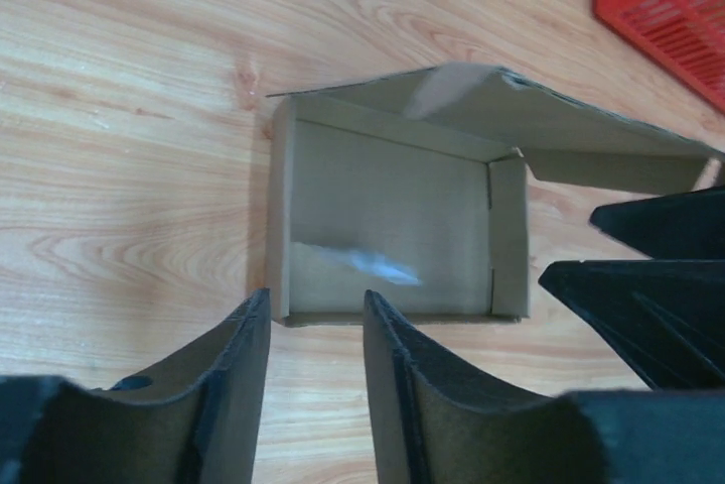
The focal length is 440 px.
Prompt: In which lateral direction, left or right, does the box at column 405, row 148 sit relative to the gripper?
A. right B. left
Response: A.

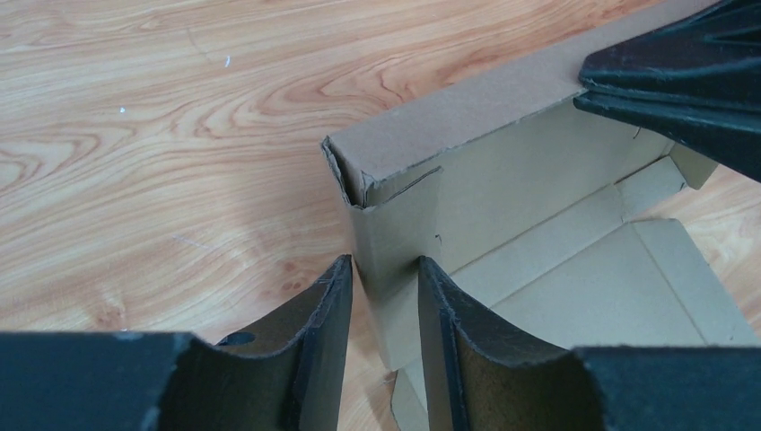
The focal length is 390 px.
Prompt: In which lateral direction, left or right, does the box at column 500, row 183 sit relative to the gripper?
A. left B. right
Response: B.

